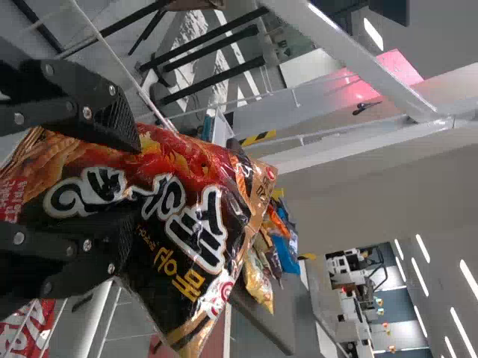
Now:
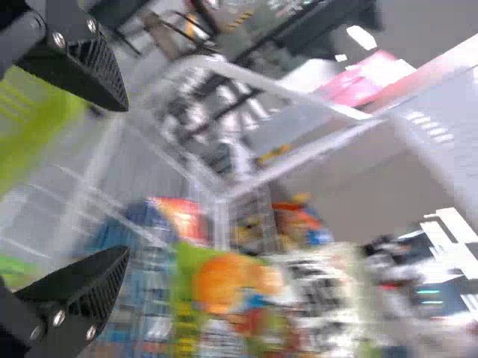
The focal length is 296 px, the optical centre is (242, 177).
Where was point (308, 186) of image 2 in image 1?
[286, 181]
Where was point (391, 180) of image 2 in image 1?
[377, 193]
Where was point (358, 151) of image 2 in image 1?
[350, 155]
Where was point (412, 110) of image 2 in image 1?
out of view
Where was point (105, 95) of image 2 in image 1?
on the gripper
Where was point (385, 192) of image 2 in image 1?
[367, 205]
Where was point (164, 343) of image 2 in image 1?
out of view
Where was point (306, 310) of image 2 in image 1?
out of view
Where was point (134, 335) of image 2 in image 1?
out of view
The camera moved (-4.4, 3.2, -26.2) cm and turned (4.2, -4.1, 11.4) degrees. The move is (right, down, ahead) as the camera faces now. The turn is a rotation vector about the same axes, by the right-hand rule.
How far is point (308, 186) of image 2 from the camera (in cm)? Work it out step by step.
Match in image 1: (286, 181)
Lens distortion: small
With the camera's turn undone = (286, 181) rotated by (-4.2, 4.1, -11.4) degrees = (310, 192)
Parallax in y = 192 - 186 = 6 px, too small to triangulate
Estimated depth ≈ 206.9 cm
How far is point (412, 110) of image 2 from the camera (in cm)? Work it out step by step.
Match in image 1: out of view, so can't triangulate
Estimated depth ≈ 45.2 cm
